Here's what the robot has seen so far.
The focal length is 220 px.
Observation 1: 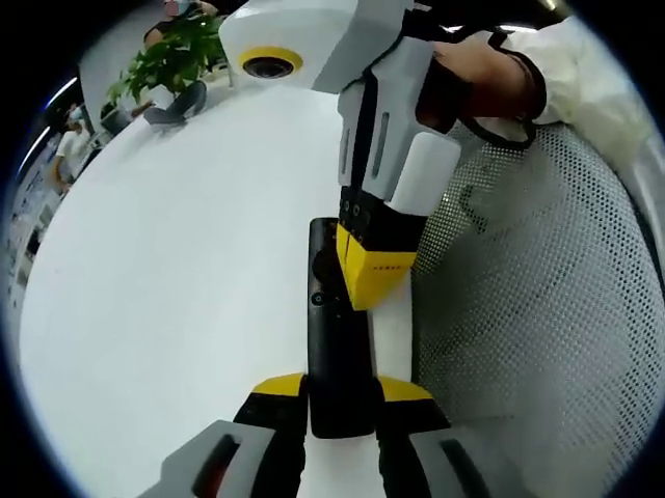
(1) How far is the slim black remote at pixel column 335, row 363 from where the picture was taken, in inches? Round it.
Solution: 4 in.
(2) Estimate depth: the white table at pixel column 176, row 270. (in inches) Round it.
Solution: 6 in.
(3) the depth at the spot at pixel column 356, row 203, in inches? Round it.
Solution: 4 in.
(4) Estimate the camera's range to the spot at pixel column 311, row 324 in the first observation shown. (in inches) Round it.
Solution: 5 in.
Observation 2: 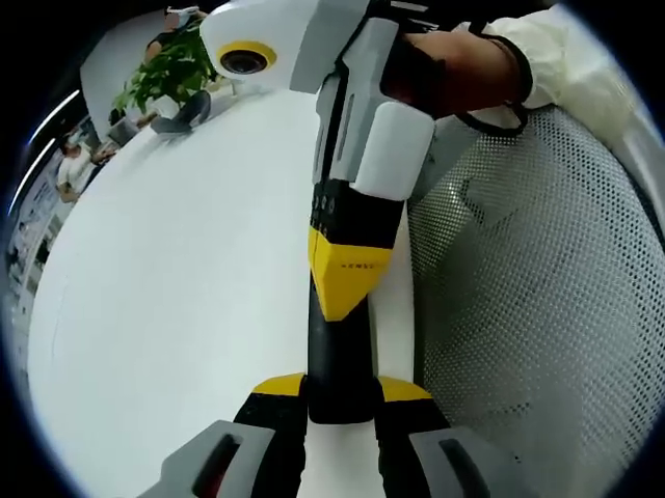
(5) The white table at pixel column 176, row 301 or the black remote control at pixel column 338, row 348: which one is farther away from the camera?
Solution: The white table.
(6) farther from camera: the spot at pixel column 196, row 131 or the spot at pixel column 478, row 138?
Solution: The spot at pixel column 196, row 131.
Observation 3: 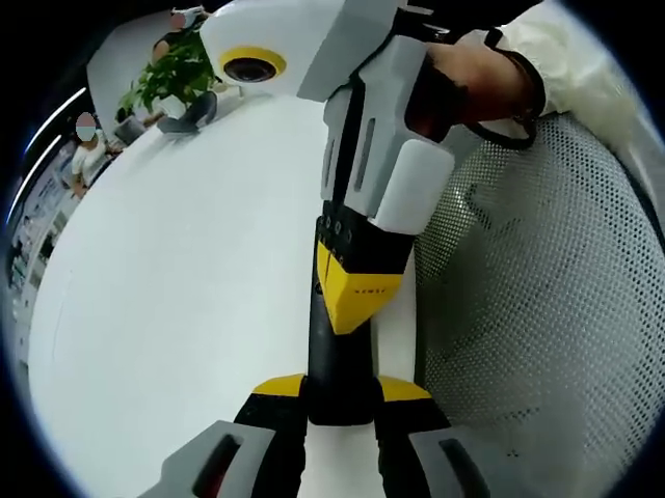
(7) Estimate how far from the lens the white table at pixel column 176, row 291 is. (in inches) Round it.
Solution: 6 in.
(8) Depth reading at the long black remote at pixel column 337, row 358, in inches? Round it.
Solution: 4 in.
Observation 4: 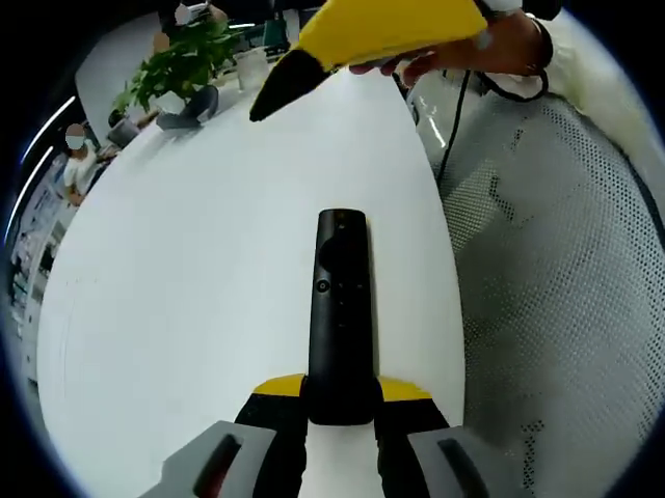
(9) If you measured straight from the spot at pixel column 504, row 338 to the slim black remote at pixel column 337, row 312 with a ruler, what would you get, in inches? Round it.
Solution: 5 in.
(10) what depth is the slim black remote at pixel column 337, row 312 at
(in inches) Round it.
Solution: 5 in.
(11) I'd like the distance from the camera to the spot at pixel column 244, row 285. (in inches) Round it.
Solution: 6 in.
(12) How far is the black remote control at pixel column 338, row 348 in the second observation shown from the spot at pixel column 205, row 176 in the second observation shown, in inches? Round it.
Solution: 11 in.
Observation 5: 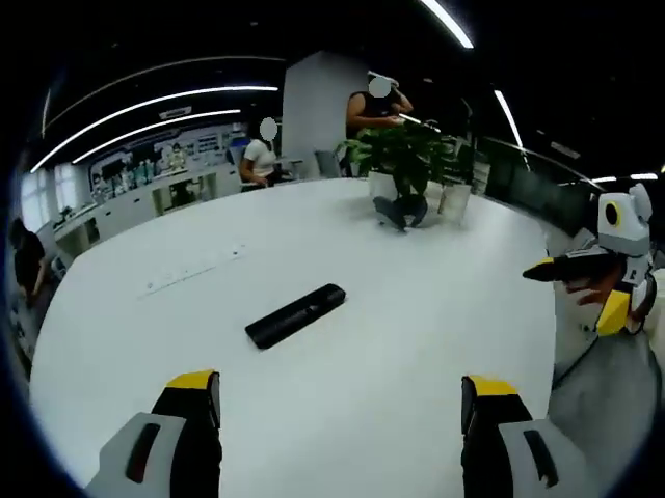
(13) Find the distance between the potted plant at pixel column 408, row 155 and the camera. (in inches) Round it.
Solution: 22 in.
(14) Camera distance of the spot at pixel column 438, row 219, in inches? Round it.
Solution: 27 in.
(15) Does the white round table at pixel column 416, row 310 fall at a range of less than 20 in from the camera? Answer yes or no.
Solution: Yes.
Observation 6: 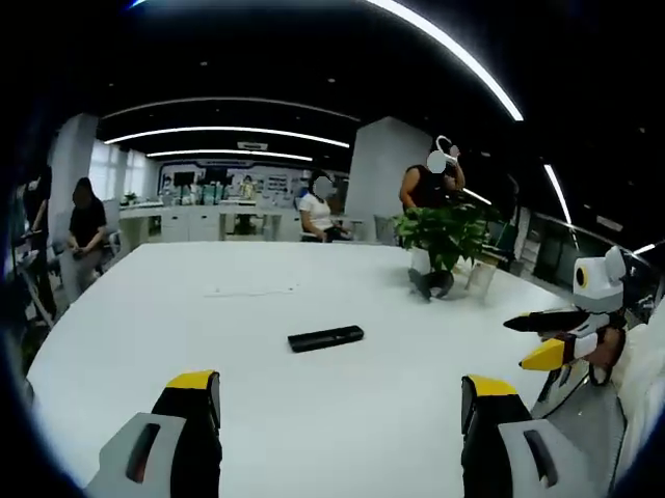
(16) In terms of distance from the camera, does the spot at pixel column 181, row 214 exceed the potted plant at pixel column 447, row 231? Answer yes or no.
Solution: Yes.
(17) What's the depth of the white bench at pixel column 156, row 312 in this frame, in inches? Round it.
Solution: 14 in.
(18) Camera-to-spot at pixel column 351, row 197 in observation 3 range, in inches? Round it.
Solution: 3 in.
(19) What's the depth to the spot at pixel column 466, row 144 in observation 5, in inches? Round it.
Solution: 55 in.
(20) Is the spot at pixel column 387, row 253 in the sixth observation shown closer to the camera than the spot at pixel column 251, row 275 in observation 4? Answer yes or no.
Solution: No.
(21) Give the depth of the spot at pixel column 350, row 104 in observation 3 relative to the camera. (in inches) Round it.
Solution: 3 in.
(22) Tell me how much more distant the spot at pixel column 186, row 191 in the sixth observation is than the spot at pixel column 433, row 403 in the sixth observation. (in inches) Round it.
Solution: 136 in.
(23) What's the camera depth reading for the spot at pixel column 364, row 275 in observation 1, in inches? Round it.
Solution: 4 in.
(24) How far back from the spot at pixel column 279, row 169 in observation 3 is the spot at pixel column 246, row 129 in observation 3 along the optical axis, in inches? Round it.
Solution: 3 in.
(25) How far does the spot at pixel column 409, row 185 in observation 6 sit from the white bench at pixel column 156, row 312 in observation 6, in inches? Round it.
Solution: 68 in.
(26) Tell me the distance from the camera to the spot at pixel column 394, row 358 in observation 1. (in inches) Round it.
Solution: 5 in.
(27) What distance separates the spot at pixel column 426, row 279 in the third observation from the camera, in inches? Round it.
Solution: 6 in.
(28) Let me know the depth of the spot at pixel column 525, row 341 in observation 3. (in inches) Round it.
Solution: 3 in.
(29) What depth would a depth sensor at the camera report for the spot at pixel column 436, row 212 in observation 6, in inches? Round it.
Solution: 29 in.
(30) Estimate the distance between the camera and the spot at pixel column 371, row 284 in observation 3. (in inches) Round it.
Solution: 3 in.
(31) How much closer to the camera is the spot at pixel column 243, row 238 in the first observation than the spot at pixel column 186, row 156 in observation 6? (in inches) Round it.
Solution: 132 in.
